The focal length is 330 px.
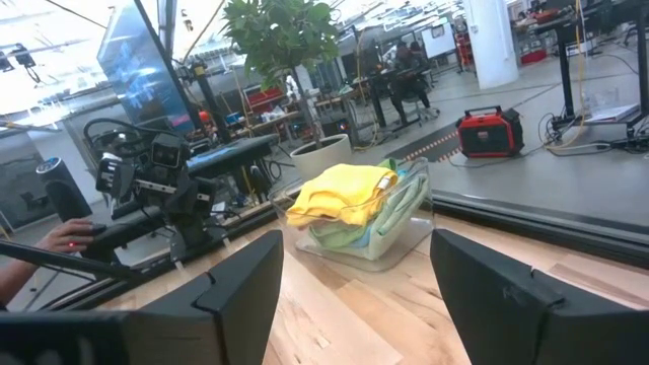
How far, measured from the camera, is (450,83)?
5277 mm

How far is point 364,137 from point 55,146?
3.987 m

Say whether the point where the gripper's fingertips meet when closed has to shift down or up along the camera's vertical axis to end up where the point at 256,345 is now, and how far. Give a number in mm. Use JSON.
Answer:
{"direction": "down", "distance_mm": 25}

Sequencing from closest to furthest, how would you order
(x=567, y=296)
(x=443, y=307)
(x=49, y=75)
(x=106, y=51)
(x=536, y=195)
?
(x=567, y=296), (x=443, y=307), (x=106, y=51), (x=536, y=195), (x=49, y=75)

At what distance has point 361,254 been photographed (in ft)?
1.600

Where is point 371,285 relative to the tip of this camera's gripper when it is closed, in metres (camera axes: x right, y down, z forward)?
(0.050, 0.113, 0.319)

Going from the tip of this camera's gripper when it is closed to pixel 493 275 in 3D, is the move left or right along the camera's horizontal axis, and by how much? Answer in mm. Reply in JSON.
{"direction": "right", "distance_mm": 29}

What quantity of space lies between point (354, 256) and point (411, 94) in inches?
181.42

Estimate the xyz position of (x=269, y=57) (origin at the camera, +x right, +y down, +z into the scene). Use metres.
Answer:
(-0.107, -0.242, 0.629)

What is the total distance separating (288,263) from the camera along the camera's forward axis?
553mm

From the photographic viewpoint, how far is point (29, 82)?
13.016ft

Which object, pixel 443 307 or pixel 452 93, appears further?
pixel 452 93

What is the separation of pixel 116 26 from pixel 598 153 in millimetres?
3131

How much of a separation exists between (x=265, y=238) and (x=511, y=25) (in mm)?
5512

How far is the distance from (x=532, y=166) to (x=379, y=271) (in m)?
2.719

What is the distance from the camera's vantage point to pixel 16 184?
3990 mm

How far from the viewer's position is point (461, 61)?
16.619 feet

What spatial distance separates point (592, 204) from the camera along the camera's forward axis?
195.1 cm

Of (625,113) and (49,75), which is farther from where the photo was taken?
(49,75)

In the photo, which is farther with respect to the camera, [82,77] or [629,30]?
[82,77]

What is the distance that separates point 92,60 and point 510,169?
4896mm

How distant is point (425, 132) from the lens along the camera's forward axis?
4305 millimetres

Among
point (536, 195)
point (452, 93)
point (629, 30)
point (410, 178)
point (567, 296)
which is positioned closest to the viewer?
point (567, 296)

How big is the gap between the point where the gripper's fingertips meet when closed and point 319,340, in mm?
300

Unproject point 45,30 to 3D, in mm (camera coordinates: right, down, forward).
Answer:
(-3365, -1839, 3920)

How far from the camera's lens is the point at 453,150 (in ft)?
11.236

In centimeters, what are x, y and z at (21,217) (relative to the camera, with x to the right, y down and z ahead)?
(-375.5, 41.5, 403.4)
